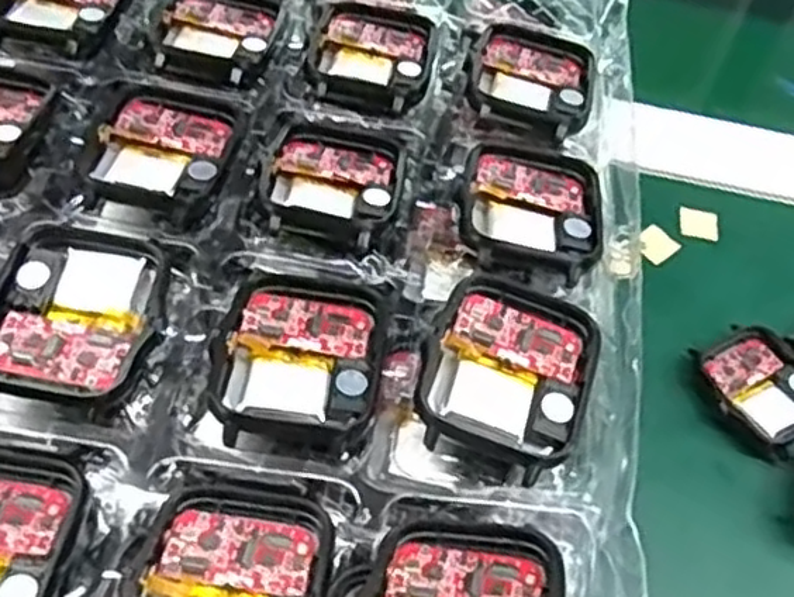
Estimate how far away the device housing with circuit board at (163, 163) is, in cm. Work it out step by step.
Edges: (87, 127), (227, 176)
True size ≈ 4.0 cm
Apparent size = √((227 − 87)² + (176 − 127)²) = 148 px
Focal length ≈ 840 px
Distance from the camera = focal length × true size ÷ apparent size = 840 × 4.0 ÷ 148 = 22.7 cm
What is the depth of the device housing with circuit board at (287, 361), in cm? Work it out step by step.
Edges: (209, 356), (385, 356)
True size ≈ 4.1 cm
Apparent size = 385 − 209 = 176 px
Distance from the camera = focal length × true size ÷ apparent size = 840 × 4.1 ÷ 176 = 19.6 cm
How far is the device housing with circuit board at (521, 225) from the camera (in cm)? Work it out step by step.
Edges: (460, 217), (602, 217)
True size ≈ 3.8 cm
Apparent size = 602 − 460 = 142 px
Distance from the camera = focal length × true size ÷ apparent size = 840 × 3.8 ÷ 142 = 22.5 cm
